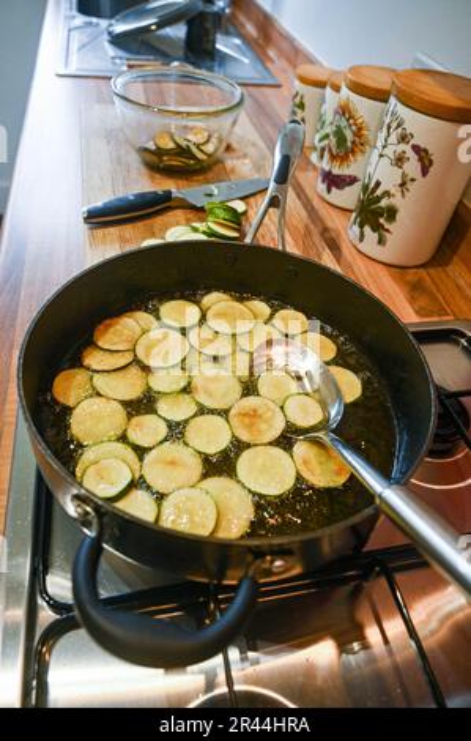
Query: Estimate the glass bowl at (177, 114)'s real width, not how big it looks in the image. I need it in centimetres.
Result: Approximately 17.0 cm.
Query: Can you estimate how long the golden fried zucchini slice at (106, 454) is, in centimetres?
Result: Approximately 5.1 cm.
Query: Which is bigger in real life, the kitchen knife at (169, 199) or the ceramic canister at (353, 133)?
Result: The kitchen knife.
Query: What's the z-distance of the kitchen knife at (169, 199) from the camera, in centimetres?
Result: Approximately 92.9 cm.
